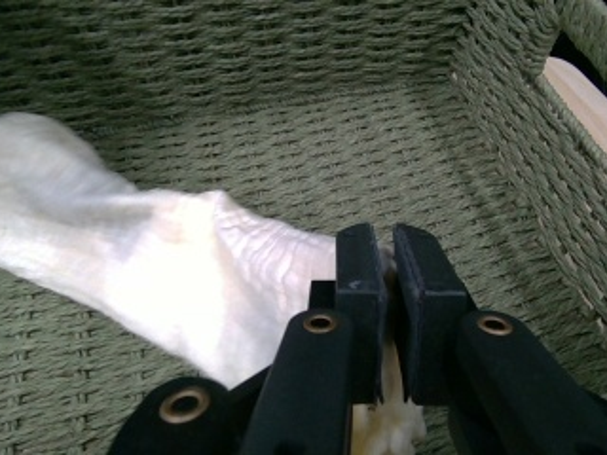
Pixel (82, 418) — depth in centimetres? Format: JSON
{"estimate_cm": 20.0}
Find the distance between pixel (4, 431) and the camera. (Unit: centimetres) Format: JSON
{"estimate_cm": 20.0}
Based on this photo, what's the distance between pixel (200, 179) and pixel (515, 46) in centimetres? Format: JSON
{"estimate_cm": 21.0}
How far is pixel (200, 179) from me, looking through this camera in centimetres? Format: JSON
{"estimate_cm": 27.3}
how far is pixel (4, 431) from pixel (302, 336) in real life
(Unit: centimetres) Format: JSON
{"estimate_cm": 20.4}
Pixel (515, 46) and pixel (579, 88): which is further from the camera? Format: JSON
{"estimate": "pixel (579, 88)"}
